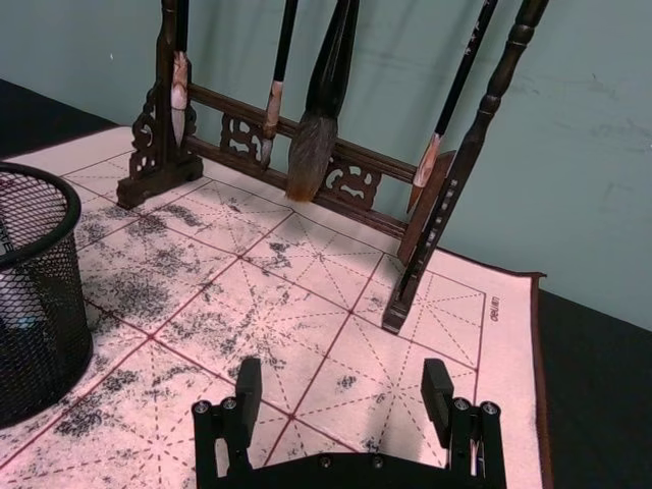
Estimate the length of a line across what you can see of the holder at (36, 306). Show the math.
Physical span ~ 11.8 cm
Opposite edges: (46, 171), (46, 408)
Span in pixels = 408 - 171 = 237 px
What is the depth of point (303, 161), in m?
0.288
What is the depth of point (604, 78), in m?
0.315
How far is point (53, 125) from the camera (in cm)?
44.8
